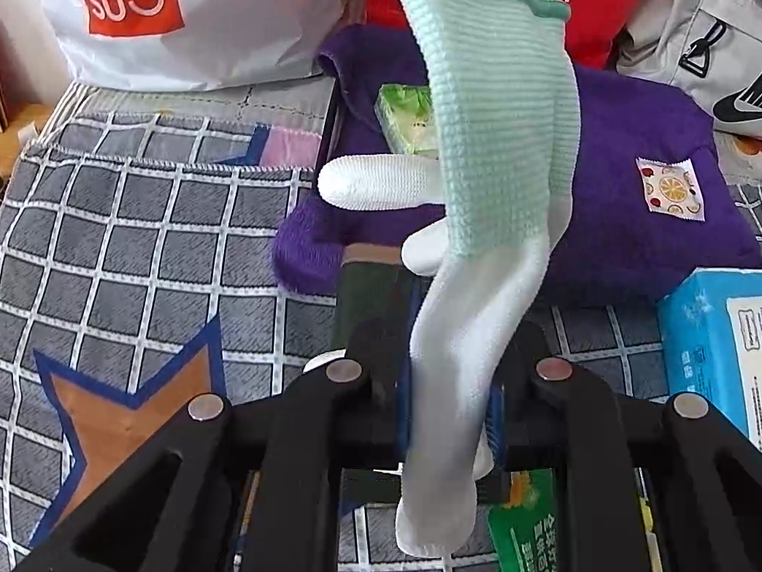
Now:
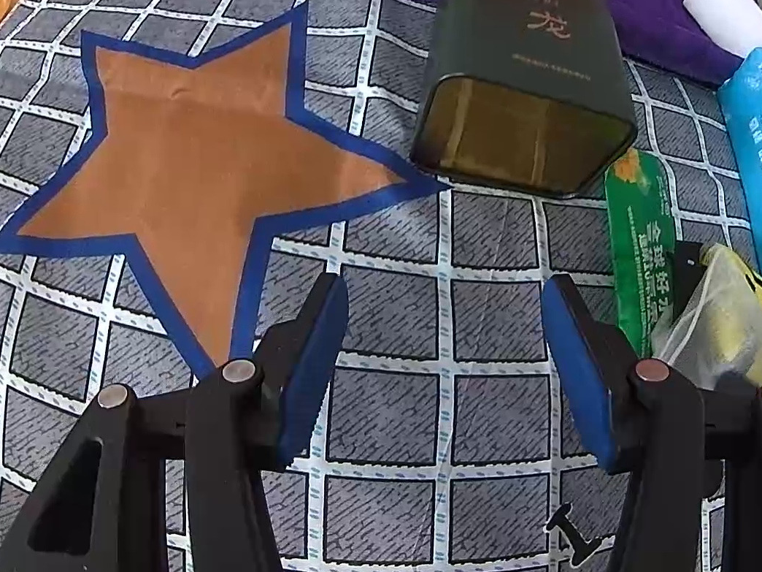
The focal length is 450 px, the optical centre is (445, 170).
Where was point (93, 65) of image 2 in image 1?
[54, 392]
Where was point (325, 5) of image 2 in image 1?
[235, 320]
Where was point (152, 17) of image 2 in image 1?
[88, 339]
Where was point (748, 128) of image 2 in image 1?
[680, 358]
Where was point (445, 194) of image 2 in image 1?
[359, 512]
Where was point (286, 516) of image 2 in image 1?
out of view
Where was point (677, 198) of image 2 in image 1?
hidden
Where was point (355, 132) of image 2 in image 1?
hidden
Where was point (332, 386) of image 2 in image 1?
out of view
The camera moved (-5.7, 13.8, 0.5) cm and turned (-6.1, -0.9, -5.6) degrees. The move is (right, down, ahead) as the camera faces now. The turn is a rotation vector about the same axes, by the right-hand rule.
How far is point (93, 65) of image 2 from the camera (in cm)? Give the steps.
Match in image 1: (54, 392)
Lens distortion: too large to triangulate
Estimated depth ~ 16.8 cm
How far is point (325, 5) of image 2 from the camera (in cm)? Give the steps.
Match in image 1: (235, 320)
Lens distortion: too large to triangulate
Estimated depth ~ 22.8 cm
